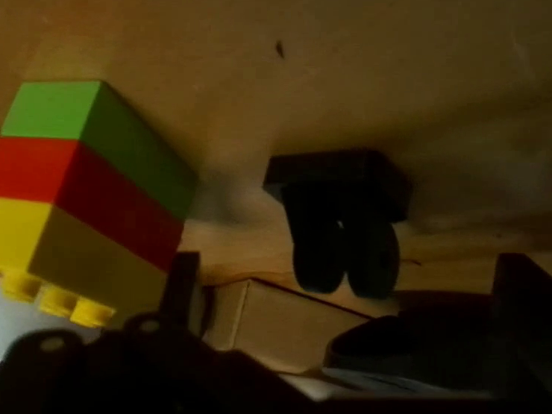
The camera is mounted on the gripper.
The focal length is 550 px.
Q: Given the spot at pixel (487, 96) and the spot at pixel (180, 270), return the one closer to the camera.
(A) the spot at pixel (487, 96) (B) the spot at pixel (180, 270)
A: (A) the spot at pixel (487, 96)
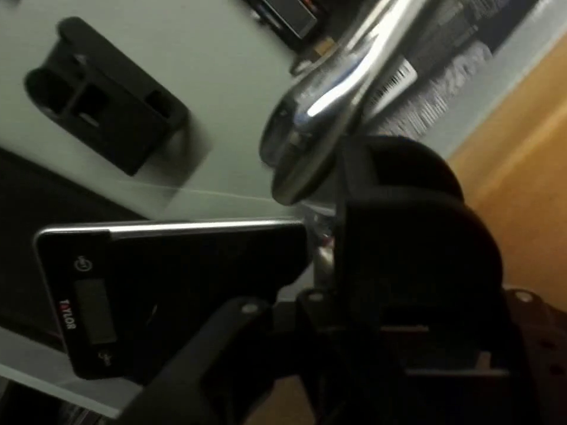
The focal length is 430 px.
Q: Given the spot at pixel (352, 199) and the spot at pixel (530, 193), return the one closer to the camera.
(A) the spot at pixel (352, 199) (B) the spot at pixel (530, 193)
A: (A) the spot at pixel (352, 199)
